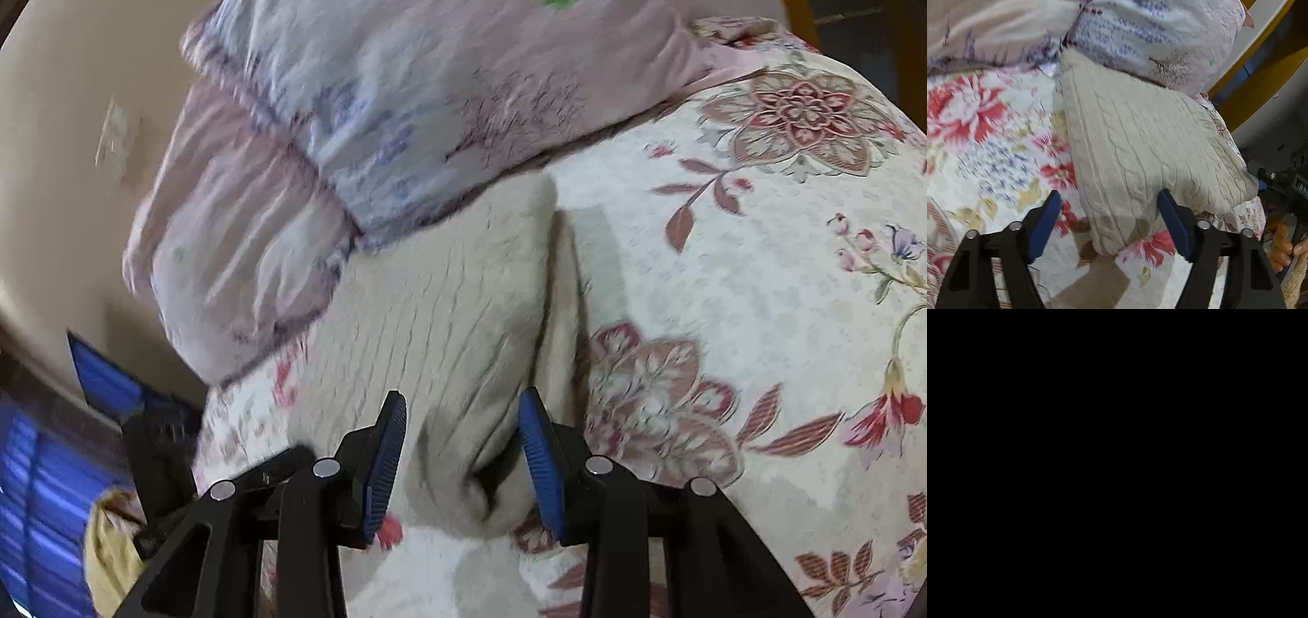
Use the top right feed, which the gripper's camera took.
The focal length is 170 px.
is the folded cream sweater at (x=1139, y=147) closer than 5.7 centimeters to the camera No
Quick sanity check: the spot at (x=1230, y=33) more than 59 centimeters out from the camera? No
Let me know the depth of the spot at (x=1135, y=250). 13.5 centimeters
